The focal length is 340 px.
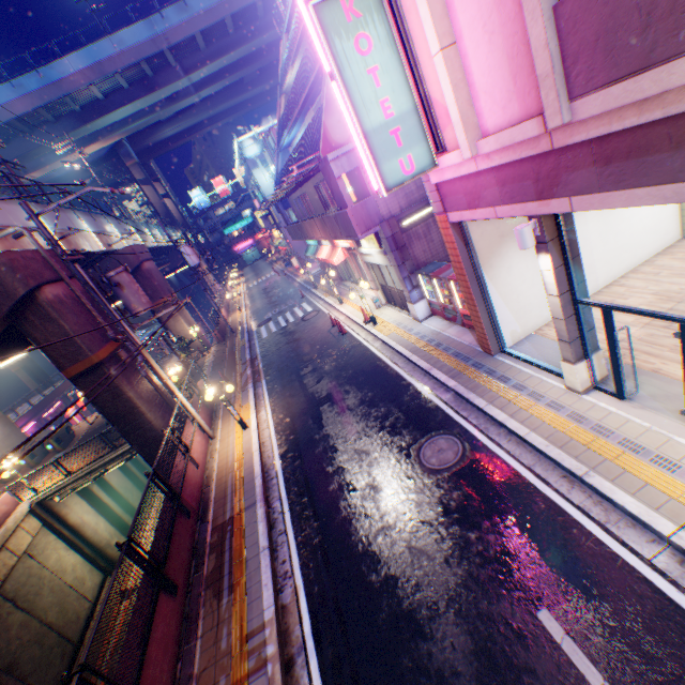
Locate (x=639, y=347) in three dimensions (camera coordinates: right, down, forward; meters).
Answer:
(7.07, 0.11, 8.15)

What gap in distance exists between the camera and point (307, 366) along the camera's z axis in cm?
1655

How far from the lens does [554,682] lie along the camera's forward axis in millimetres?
4426

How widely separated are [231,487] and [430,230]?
11.8 m

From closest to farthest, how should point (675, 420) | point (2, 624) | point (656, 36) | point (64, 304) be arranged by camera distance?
point (656, 36) → point (675, 420) → point (64, 304) → point (2, 624)

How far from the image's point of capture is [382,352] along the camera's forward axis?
14250 mm

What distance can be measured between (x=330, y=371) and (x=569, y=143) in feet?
37.8

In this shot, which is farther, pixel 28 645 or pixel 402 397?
pixel 28 645

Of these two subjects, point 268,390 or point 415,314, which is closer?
point 415,314

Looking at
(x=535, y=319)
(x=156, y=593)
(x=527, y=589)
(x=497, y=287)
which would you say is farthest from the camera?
(x=535, y=319)

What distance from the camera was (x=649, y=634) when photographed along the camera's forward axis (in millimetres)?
4410

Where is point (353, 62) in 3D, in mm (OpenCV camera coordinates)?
(209, -5200, 6363)

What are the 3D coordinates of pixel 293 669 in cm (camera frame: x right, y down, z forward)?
(-84, 562, 588)

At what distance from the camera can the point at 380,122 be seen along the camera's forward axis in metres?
6.78

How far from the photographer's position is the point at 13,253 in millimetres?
11289

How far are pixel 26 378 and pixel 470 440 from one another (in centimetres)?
6807

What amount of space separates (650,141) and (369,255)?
12.1m

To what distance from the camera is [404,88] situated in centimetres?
673

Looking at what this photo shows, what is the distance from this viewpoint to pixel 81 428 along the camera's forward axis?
24281mm

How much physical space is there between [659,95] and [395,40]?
473 centimetres

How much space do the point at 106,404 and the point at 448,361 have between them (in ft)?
43.1

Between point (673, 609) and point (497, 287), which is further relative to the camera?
point (497, 287)

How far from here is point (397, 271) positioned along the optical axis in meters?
13.9
